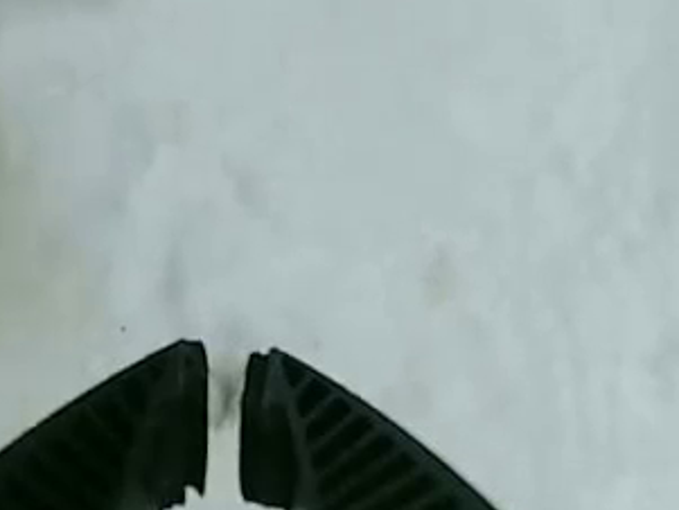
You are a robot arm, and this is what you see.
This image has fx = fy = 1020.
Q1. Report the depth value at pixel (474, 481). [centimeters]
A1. The depth is 22.0 centimeters.

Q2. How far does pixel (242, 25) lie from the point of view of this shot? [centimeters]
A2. 22.0 centimeters or so.

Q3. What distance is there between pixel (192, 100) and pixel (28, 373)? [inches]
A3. Straight line: 2.7 inches.

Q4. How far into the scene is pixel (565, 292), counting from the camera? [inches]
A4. Its depth is about 8.9 inches.

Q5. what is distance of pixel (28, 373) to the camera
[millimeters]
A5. Maybe 209 millimeters.

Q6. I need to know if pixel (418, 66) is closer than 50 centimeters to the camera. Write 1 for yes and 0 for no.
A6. 1

